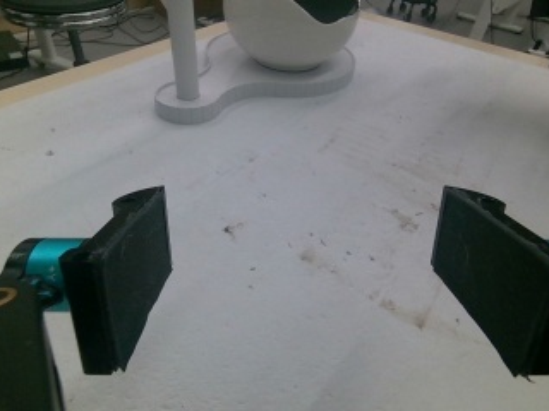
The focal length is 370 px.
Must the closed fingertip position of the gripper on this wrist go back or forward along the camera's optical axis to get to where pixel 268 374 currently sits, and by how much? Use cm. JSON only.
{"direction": "forward", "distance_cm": 5.3}

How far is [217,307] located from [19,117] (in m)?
0.253

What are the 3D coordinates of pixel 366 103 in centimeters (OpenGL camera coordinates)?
(9.2, 10.2, -37.3)

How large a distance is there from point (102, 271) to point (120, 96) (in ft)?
1.048

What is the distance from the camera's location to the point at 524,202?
0.276 metres

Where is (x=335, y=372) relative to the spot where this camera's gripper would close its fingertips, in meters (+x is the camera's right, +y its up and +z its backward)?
(0.020, -0.069, -0.057)

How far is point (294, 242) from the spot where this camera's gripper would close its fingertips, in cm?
11.4

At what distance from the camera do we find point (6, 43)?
73.30 inches

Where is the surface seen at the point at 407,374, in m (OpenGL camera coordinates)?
(0.061, -0.078, -0.172)

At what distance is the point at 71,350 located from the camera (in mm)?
167

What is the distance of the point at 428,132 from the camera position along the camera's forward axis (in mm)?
340

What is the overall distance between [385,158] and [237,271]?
0.164 m

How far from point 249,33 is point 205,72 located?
0.058 m

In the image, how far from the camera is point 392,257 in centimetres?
22.4

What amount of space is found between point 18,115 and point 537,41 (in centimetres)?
311.2

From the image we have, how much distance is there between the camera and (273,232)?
23.2 centimetres

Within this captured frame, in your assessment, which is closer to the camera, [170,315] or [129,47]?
[170,315]

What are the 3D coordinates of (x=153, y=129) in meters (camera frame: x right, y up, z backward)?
(-0.101, 0.063, -0.308)

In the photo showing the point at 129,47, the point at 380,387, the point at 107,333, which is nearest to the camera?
the point at 107,333

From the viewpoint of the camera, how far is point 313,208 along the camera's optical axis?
252 mm

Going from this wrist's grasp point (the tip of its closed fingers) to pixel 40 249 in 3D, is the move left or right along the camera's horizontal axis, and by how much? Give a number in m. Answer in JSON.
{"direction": "left", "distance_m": 0.059}

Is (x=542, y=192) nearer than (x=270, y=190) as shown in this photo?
No

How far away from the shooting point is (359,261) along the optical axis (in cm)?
22.0

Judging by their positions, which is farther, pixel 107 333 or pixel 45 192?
pixel 45 192

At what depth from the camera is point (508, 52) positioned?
1.890ft

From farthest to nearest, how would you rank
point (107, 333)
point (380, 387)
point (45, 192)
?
point (45, 192), point (380, 387), point (107, 333)

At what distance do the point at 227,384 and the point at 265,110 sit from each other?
9.82 inches
